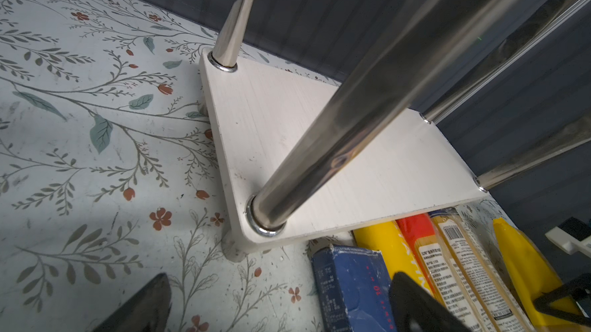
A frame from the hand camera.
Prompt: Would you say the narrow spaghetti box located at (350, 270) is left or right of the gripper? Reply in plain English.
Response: To reach the narrow spaghetti box located at (350, 270), the hand has to go right.

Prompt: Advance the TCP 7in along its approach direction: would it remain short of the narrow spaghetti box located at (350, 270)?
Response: No.

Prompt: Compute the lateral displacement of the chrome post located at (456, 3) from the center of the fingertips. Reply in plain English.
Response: The lateral move that lines the hand up with the chrome post located at (456, 3) is 4.9cm to the right.

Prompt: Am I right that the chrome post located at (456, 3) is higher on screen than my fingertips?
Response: Yes.

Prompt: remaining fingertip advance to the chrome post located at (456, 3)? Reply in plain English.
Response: In the pointing direction, the distance still to close between the jaws and the chrome post located at (456, 3) is 1.1cm.

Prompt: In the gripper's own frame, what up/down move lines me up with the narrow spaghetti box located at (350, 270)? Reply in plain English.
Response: The TCP, moving up or down in the gripper frame to center on the narrow spaghetti box located at (350, 270), needs to go 8.4cm down.

